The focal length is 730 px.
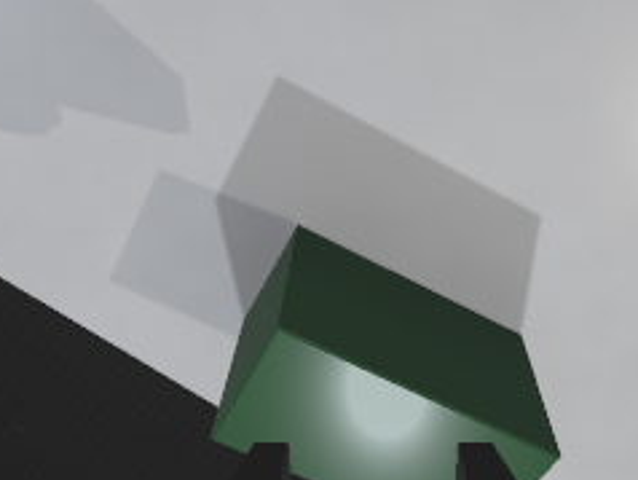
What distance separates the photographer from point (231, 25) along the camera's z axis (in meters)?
0.202

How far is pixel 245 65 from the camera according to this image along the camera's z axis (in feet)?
0.677

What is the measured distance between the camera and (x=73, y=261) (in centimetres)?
23.8

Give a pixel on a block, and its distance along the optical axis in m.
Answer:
[379, 384], 0.181 m

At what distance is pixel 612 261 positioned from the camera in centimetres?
22.6

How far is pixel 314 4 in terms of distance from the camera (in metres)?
0.198
